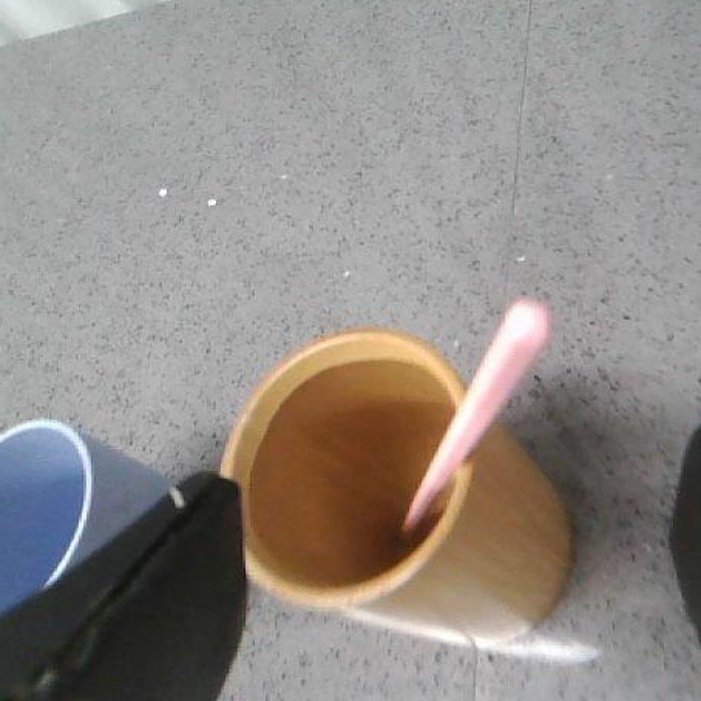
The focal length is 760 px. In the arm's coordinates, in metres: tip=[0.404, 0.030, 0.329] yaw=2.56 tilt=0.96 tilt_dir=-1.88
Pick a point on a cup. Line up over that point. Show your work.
Cup: pixel (335, 437)
Spot straight below the gripper: (669, 673)
Error right in the picture ≈ -0.089 m
Error up in the picture ≈ 0.070 m
Picture right, in the arm's axes = (cos(yaw), sin(yaw)) = (cos(2.56), sin(2.56)) = (-0.836, 0.549)
Picture up, in the arm's axes = (-sin(yaw), cos(yaw)) = (-0.549, -0.836)
Move = error right × picture right + error up × picture up = -0.089 × (-0.836, 0.549) + 0.070 × (-0.549, -0.836) = (0.036, -0.107) m
New position = tip + move = (0.404, 0.030) + (0.036, -0.107) = (0.440, -0.077) m
Distance to move = √(0.036² + (-0.107)²) = 0.113 m
Lined up already (within 0.02 m)? 0.113 ≥ 0.02, so no
